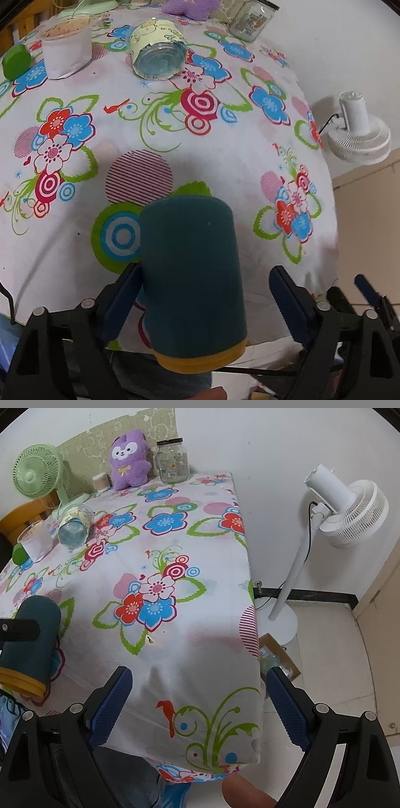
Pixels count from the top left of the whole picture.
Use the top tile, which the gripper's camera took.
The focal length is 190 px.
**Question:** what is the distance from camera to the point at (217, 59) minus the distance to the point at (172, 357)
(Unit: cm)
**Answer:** ~18.4 cm.

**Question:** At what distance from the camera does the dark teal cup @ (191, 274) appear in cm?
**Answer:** ~9.2 cm.

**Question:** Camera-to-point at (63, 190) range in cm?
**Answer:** ~12.9 cm.

